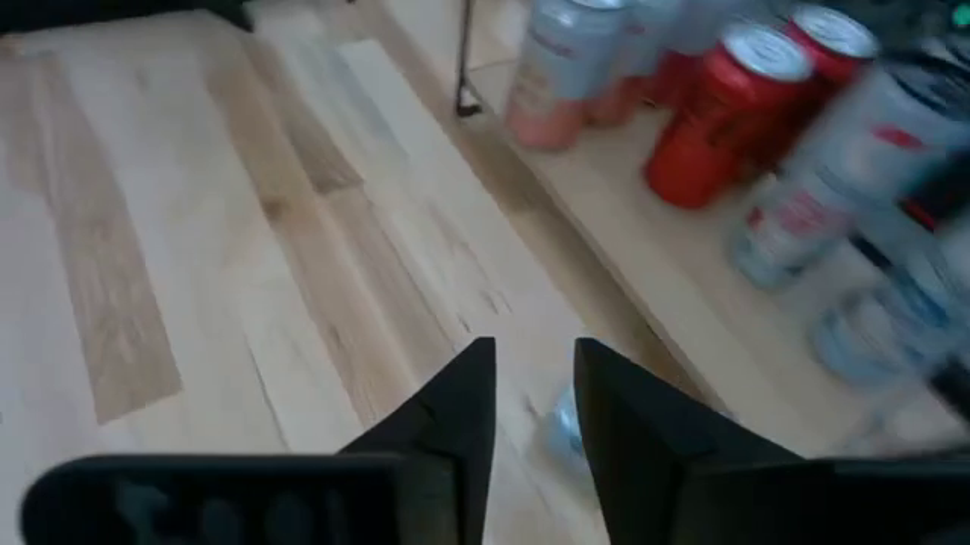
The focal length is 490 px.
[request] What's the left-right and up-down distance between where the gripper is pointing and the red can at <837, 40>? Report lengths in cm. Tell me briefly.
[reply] 21.9cm right and 8.9cm up in the end effector's frame.
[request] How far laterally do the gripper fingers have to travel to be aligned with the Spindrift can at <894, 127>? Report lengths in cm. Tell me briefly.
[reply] That's 19.3cm right.
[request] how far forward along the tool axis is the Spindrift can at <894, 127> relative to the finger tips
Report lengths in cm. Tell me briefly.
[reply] Something like 16.1cm.
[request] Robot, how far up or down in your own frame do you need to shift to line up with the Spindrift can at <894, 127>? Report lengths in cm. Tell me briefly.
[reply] Looks like 3.9cm up.
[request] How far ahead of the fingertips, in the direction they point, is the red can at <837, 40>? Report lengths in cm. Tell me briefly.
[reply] About 26.2cm, forward only.
